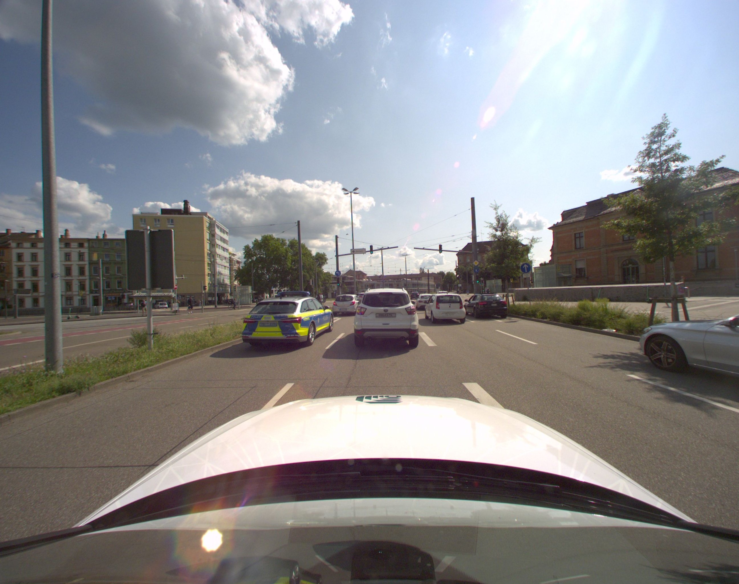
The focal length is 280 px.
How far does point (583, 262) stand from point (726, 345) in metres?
45.2

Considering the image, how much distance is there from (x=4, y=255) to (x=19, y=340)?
85697mm

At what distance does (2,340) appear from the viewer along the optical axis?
11631mm

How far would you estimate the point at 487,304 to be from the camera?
1500 centimetres

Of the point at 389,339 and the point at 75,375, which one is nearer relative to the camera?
the point at 75,375

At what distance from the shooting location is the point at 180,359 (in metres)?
6.28

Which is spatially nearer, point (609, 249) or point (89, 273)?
point (609, 249)

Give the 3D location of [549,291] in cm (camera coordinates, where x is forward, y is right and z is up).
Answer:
(2807, 1779, -12)

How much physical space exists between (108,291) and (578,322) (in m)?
90.3

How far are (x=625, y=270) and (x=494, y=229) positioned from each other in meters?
29.7

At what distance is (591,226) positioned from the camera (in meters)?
40.0

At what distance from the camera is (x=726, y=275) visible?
28709mm

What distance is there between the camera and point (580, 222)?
41.1 meters

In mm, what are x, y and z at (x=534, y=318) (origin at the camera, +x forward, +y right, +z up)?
(13983, 8072, -1406)

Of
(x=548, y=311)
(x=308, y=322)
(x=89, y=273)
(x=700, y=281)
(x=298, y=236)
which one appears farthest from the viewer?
(x=89, y=273)

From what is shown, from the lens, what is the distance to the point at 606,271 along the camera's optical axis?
123 ft

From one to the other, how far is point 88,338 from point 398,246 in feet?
80.7

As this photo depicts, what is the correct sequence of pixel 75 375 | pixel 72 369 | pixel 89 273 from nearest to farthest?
1. pixel 75 375
2. pixel 72 369
3. pixel 89 273

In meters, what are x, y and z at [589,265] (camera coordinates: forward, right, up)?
(40.28, 31.26, 3.59)

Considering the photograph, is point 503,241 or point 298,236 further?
point 298,236

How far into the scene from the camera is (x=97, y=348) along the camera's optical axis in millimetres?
9252

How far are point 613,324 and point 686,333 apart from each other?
5.47 meters

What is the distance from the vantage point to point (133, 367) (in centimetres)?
524
